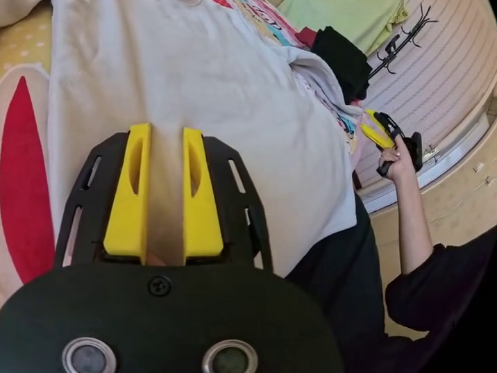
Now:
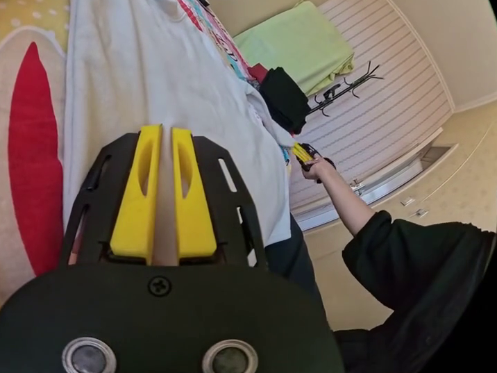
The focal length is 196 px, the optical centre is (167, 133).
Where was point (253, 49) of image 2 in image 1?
[301, 13]
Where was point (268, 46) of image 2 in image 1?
[316, 6]
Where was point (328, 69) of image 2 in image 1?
[383, 20]
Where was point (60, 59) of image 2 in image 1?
[45, 85]
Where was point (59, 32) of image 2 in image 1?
[45, 60]
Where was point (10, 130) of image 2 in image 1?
[2, 155]
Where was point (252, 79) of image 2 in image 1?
[302, 45]
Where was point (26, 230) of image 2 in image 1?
[11, 227]
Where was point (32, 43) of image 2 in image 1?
[22, 78]
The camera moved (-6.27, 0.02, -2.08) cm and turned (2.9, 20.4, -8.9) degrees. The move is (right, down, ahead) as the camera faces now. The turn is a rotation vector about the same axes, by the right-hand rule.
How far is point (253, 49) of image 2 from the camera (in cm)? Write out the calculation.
Same point in image 1: (301, 13)
Lens distortion: too large to triangulate
Depth ≈ 223.4 cm
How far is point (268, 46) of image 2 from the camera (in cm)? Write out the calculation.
Same point in image 1: (316, 6)
Lens distortion: too large to triangulate
Depth ≈ 212.9 cm
